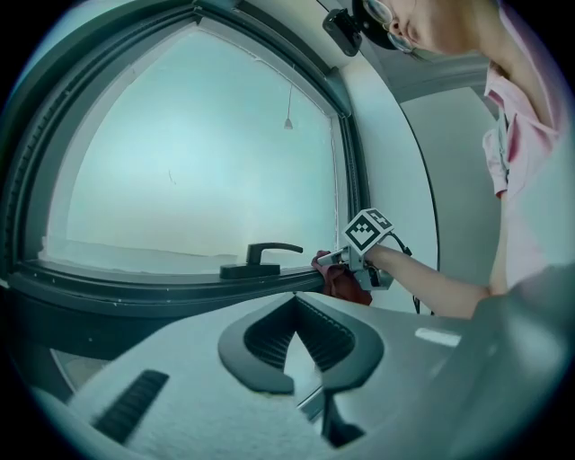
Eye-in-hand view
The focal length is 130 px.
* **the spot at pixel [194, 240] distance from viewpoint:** 19.8 centimeters
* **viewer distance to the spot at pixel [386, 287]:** 24.3 centimeters
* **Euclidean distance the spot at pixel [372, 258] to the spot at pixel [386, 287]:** 8.2 centimeters
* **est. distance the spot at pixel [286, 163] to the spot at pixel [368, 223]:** 26.7 centimeters
